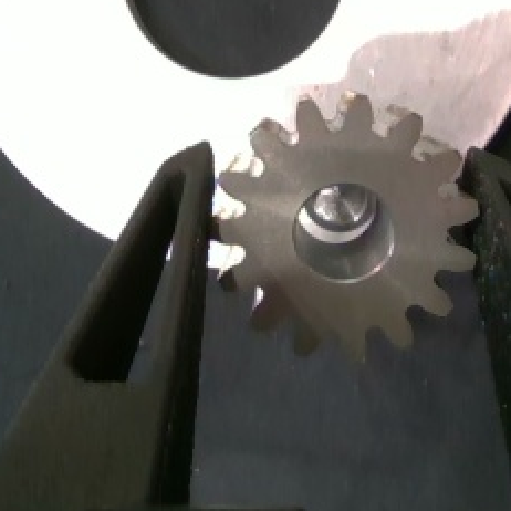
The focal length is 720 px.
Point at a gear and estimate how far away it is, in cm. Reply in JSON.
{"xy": [337, 266], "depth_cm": 11.2}
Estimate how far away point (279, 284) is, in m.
0.11
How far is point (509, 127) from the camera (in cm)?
16.4
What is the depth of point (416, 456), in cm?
17.7
